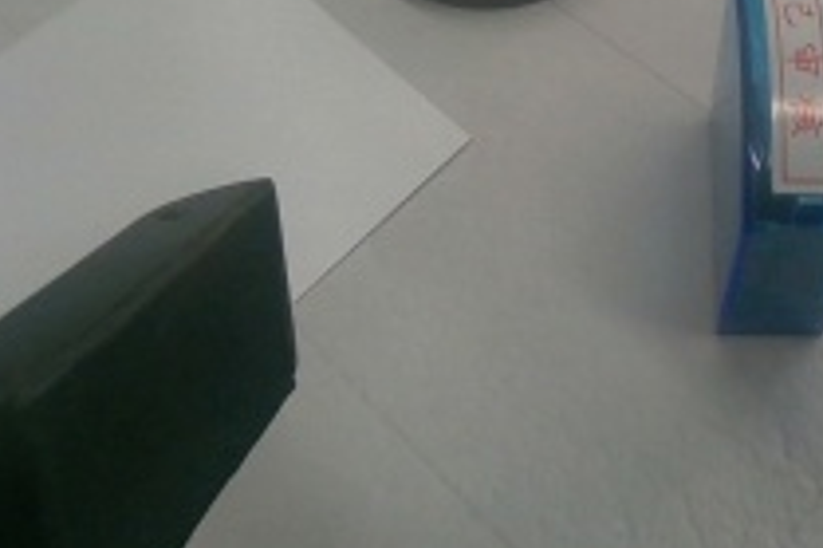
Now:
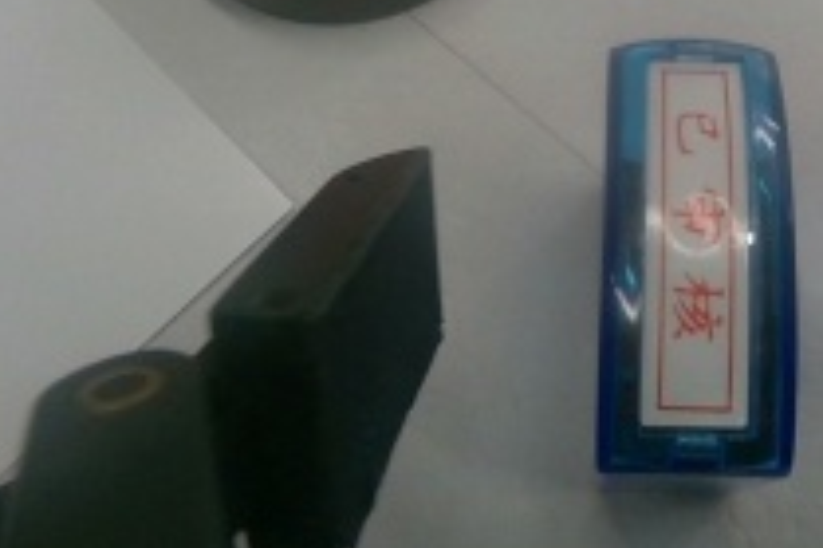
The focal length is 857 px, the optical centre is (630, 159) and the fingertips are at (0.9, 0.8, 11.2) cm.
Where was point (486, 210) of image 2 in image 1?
[621, 138]
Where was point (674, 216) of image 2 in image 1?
[787, 62]
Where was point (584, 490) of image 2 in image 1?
[709, 337]
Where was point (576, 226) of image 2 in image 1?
[689, 149]
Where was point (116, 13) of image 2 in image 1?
[327, 5]
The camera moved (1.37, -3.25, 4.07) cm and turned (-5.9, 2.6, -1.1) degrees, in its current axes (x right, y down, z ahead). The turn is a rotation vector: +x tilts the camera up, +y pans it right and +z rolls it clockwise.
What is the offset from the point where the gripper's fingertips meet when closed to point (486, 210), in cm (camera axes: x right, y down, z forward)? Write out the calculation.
Same point in image 1: (621, 138)
Lens distortion: small
Without the rotation = (621, 138) rotated by (5.9, -2.6, 1.1) degrees = (583, 49)
Shift in y = 49 - 210 = -161 px
Pixels from centre = 49 - 159 = -110 px
Depth = (focal length * move down - pixels from centre * move ahead) / shift = (857 * (-3.25) - (-110) * 4.07) / (-161) = (-2785.25 - (-447.7)) / (-161) = -2337.55 / (-161) = 14.5 cm
Right of the camera = (x - centre x) * depth / focal length = (486 - 630) * 14.5 / 857 = -2.4 cm
Down from the camera = (y - centre y) * depth / focal length = (210 - 159) * 14.5 / 857 = 0.9 cm
Offset = (right, down, depth) - fingertips = (-2.4, 0.9, 14.5) - (0.9, 0.8, 11.2) = (-3.3, 0.1, 3.3) cm
Would the fingertips close on that exact spot? no
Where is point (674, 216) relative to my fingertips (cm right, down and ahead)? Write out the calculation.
Same point in image 1: (787, 62)
Lens distortion: small
Without the rotation = (787, 62) rotated by (5.9, -2.6, 1.1) degrees = (752, -25)
Shift in y = -25 - 216 = -241 px
Pixels from centre = -25 - 159 = -184 px
Depth = (focal length * move down - pixels from centre * move ahead) / shift = (857 * (-3.25) - (-184) * 4.07) / (-241) = (-2785.25 - (-748.88)) / (-241) = -2036.37 / (-241) = 8.4 cm
Right of the camera = (x - centre x) * depth / focal length = (674 - 630) * 8.4 / 857 = 0.4 cm
Down from the camera = (y - centre y) * depth / focal length = (216 - 159) * 8.4 / 857 = 0.6 cm
Offset = (right, down, depth) - fingertips = (0.4, 0.6, 8.4) - (0.9, 0.8, 11.2) = (-0.5, -0.2, -2.8) cm
Would the fingertips close on that exact spot? maybe
